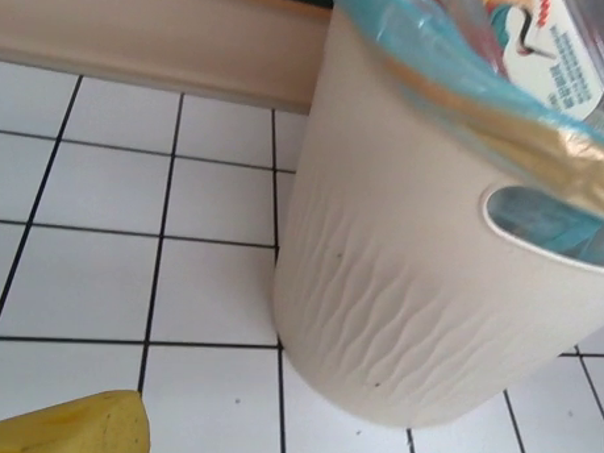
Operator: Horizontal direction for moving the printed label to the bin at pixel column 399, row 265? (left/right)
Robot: left
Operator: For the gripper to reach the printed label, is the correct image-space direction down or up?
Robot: up
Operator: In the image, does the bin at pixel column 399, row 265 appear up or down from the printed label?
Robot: down
